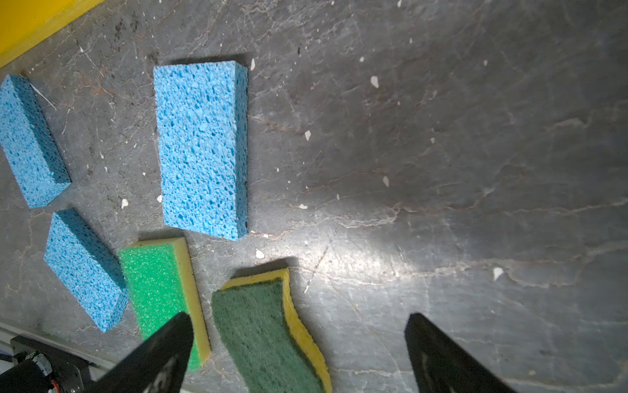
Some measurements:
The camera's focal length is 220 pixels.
**Question:** is the robot hand on the right or left of the light blue sponge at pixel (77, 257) in this shot? Return JSON.
**Answer:** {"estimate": "right"}

**Question:** Does a forward translation of 4.2 centimeters carry the gripper's fingertips past the point level with the bottom scourer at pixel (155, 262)? Return JSON.
**Answer:** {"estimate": false}

**Question:** Is it left or right that the bottom scourer needs to move in order to be horizontally centred in the image? Return JSON.
**Answer:** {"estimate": "right"}

**Question:** Will moving the gripper forward by 6.6 centimeters undershoot the light blue sponge at the fingertips? Return JSON.
**Answer:** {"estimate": true}

